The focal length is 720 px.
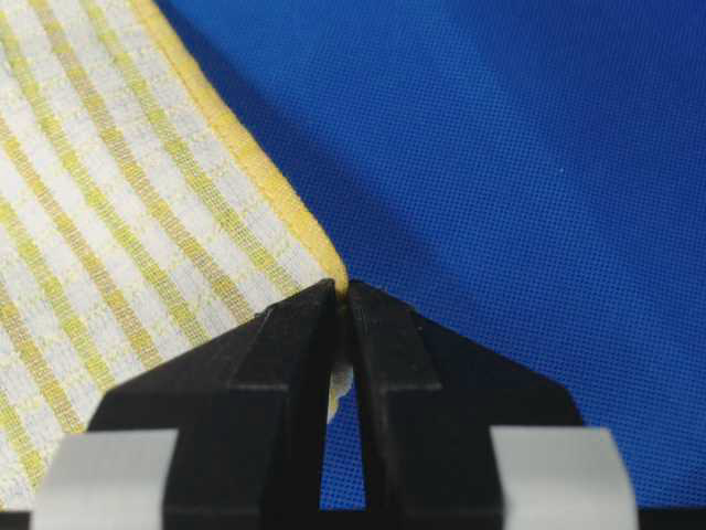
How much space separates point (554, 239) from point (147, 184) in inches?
4.41

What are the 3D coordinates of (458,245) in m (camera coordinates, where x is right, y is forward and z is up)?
(0.031, 0.202, 0.008)

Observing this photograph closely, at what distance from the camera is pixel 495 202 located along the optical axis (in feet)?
0.674

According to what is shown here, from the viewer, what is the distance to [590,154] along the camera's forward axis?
0.688 feet

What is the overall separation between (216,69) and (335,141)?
44mm

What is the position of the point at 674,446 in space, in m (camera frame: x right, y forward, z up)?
(0.085, 0.186, -0.044)

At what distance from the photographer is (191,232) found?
0.598 feet

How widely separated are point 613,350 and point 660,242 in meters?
0.035

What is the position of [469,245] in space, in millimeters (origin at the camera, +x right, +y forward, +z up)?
(34, 202, 8)

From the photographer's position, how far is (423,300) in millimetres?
197

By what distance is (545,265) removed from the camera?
0.200m

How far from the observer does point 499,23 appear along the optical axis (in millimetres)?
223

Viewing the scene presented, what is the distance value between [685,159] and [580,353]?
0.222ft

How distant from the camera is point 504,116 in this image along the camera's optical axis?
21.3 centimetres

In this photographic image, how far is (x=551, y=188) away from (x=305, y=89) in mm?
79

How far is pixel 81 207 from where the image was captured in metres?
0.185

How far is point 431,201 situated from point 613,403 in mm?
74

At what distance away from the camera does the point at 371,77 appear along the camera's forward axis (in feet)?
0.714
